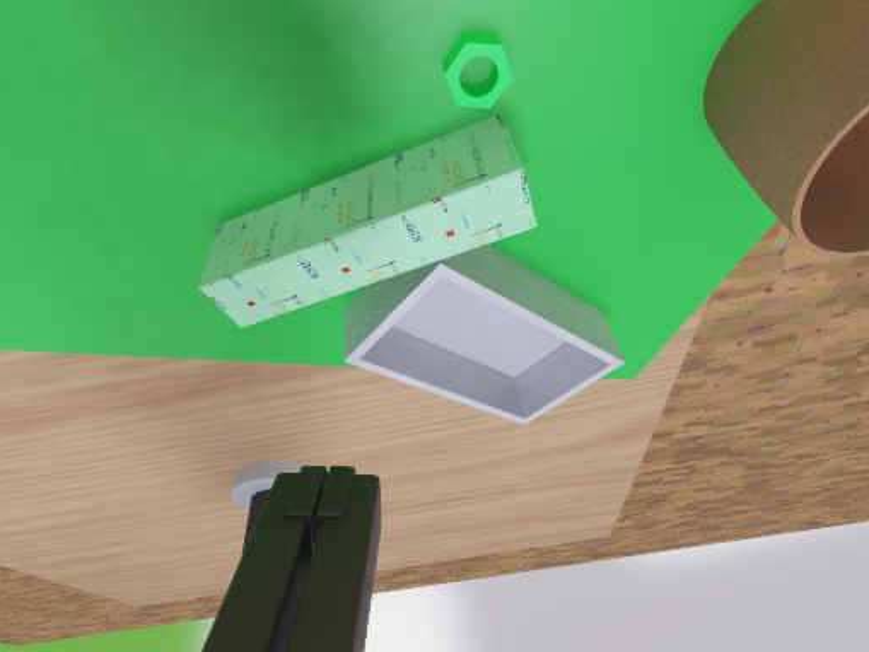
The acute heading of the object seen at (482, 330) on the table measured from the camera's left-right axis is 38 deg.
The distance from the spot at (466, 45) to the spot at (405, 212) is 7 centimetres.
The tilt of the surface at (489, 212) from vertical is 90 deg.
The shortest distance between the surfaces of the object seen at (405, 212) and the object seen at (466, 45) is 1 centimetre.
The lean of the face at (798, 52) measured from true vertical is 4 deg.
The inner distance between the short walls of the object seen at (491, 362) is 15 centimetres.
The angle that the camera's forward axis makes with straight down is 49 deg.
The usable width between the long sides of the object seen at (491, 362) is 8 centimetres.
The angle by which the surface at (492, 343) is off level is 0 deg.
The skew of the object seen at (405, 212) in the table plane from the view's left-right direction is 20 deg.
